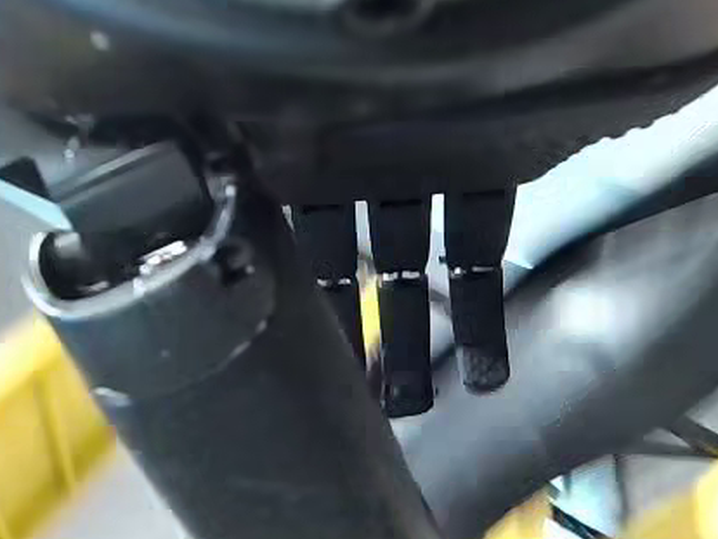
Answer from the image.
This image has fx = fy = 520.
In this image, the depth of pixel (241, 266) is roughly 2.4 inches.
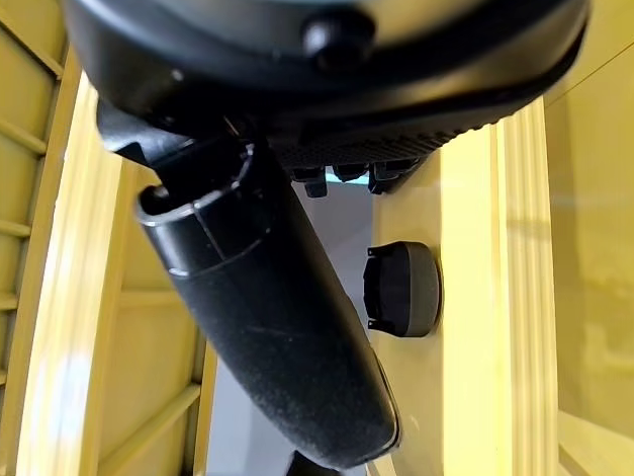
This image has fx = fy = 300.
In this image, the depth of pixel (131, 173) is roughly 12.0 inches.
